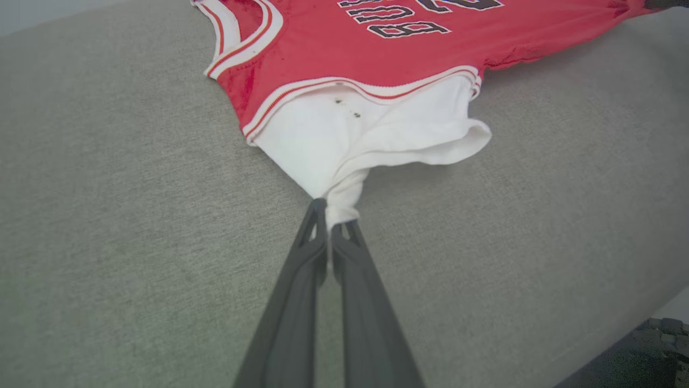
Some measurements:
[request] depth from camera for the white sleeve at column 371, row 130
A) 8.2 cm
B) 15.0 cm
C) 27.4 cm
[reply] B
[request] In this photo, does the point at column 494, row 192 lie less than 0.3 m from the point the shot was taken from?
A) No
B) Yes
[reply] B
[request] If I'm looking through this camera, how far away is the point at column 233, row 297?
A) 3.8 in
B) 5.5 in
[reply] B
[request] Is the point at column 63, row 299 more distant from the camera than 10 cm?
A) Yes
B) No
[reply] A
